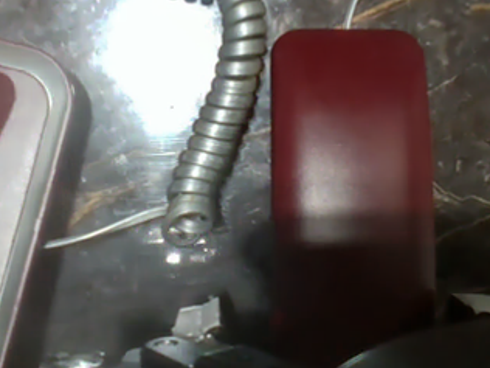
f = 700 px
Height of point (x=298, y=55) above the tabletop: 23 mm.
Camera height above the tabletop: 239 mm.
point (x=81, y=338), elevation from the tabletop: 0 mm.
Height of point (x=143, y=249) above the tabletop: 0 mm.
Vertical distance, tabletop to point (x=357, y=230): 45 mm.
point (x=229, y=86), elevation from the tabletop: 22 mm.
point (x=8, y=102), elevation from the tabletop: 28 mm.
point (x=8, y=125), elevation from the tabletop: 29 mm.
